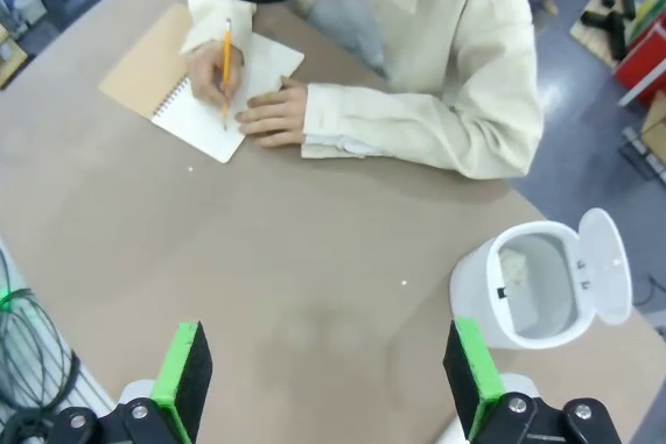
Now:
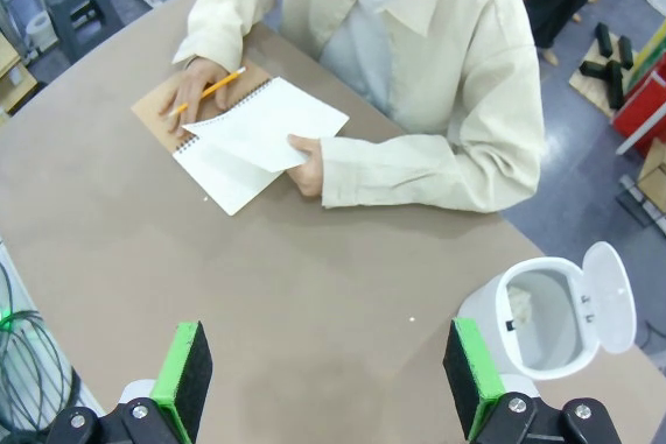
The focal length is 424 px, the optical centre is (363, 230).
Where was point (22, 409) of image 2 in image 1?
[25, 387]
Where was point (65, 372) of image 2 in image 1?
[65, 348]
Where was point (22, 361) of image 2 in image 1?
[23, 339]
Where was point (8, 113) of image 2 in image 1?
[0, 89]
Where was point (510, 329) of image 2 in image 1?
[501, 296]
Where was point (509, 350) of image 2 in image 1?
[500, 318]
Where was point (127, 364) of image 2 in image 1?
[121, 338]
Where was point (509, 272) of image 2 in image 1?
[502, 236]
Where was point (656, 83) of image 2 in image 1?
[659, 35]
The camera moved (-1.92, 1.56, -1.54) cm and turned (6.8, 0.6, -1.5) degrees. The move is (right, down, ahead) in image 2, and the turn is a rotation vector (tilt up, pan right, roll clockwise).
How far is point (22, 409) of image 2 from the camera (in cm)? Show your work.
Same point in image 1: (25, 387)
Lens distortion: too large to triangulate
Depth ≈ 52.8 cm
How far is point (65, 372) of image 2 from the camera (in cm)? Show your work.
Same point in image 1: (65, 348)
Lens distortion: too large to triangulate
Depth ≈ 56.8 cm
